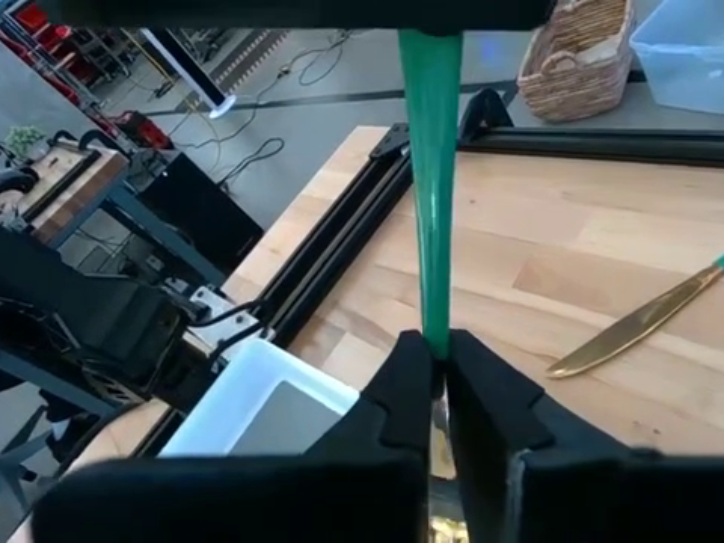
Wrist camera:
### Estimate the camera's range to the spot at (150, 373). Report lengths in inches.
16.6 inches

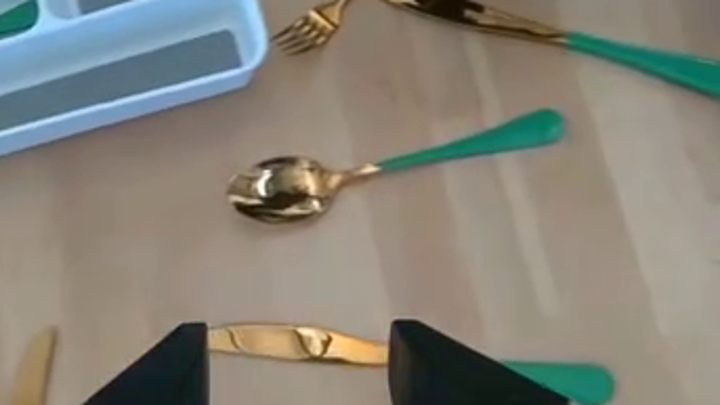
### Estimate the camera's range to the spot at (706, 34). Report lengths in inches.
17.8 inches

